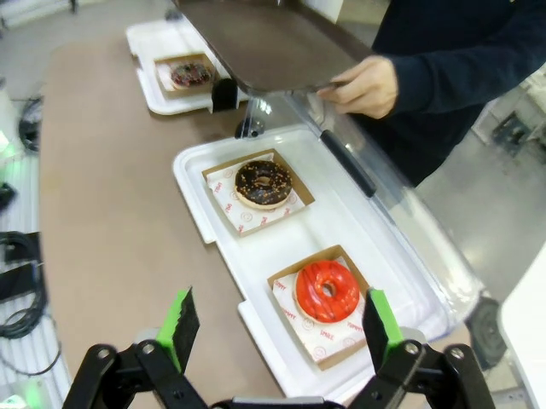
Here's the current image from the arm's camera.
Operator: Looking at this photo, is the surface at (333, 249) or the surface at (249, 364) farther from where the picture was taken?
Robot: surface at (333, 249)
Operator: Identify the one closer to the camera: the surface at (31, 37) or the surface at (166, 301).
Robot: surface at (166, 301)
Operator: Camera distance of the surface at (281, 333)? Answer in cm. Digits only.
Robot: 39.5
Operator: Depth order question: does the surface at (85, 380) come after the surface at (403, 128) going away from the camera? Yes or no?
Robot: No
Operator: How far off is the surface at (333, 249) from the surface at (281, 333)? Answer in cm. Digits only.
Robot: 14.4
Operator: Compute the norm of the vector from the surface at (85, 380) to the surface at (166, 301). Answer in cm. Digits only.
Robot: 34.3
